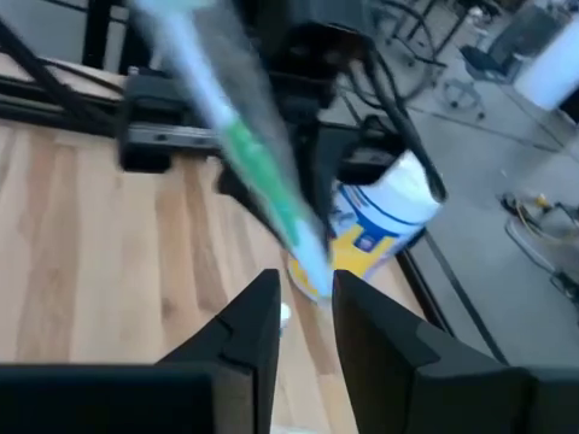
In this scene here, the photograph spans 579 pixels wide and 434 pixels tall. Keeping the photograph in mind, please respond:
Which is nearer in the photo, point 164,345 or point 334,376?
point 164,345

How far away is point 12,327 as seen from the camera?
1.161ft

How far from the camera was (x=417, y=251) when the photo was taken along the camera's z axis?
229.6 cm

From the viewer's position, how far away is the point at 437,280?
2188 millimetres

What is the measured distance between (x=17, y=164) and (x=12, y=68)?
19.9 cm

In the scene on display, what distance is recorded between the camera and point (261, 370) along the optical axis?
0.07 meters

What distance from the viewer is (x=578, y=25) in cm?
498.6

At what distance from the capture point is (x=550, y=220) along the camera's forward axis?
3.35 m

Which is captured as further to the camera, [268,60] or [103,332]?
[103,332]

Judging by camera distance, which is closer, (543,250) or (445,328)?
(445,328)

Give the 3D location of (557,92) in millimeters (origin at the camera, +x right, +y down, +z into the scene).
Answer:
(3542, -1651, 5349)

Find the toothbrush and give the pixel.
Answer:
(239, 133)

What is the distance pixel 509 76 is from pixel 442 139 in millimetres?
1312

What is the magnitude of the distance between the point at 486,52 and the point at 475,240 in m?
2.60

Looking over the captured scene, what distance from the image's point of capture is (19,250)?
40.4 cm

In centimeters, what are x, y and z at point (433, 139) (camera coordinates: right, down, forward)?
(125.7, -68.1, 350.3)

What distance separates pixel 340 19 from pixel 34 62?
18.03 inches

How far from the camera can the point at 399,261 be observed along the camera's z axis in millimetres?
678
